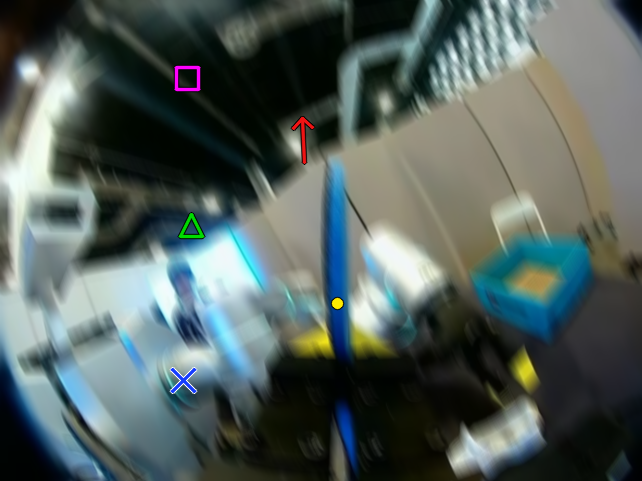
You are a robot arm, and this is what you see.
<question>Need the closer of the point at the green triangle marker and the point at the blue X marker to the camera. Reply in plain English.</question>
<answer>The point at the blue X marker sits closer.</answer>
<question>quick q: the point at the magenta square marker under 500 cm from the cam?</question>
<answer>Yep</answer>
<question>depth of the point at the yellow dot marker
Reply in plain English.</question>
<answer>Depth: 8 cm.</answer>
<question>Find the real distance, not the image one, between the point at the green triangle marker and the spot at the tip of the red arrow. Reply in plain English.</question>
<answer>approx 415 cm</answer>
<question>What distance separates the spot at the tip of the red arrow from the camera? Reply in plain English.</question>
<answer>Roughly 514 cm from the viewpoint.</answer>
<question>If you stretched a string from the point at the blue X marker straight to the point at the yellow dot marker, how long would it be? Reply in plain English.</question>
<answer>Roughly 45 cm.</answer>
